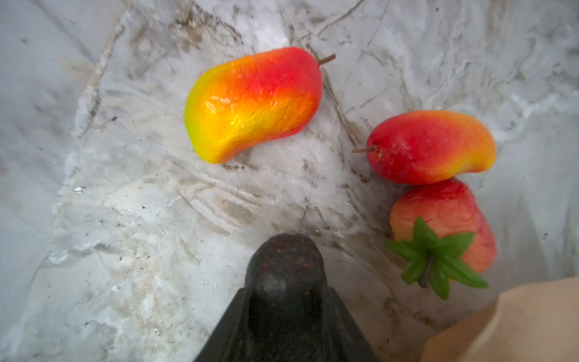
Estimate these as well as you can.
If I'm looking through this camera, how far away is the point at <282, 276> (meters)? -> Approx. 0.095 m
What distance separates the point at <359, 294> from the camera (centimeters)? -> Approx. 15.3 cm
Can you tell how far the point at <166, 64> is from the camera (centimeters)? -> Approx. 13.1 cm
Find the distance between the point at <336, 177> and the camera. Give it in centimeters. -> Approx. 15.3 cm
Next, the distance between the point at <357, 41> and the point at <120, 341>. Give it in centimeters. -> Approx. 24.4 cm
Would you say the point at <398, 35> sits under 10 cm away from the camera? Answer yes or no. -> No
